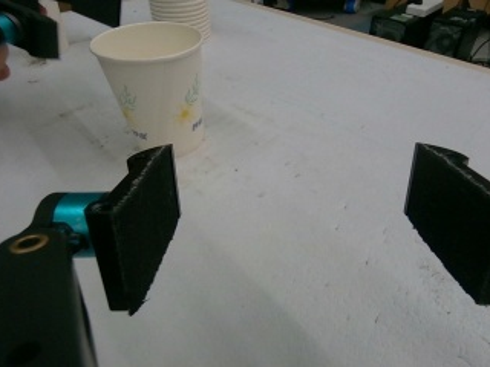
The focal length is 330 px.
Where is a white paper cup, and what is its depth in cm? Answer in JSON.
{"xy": [141, 43], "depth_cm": 24.2}
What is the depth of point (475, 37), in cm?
156.5
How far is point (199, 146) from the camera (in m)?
0.265
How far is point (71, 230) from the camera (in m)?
0.075
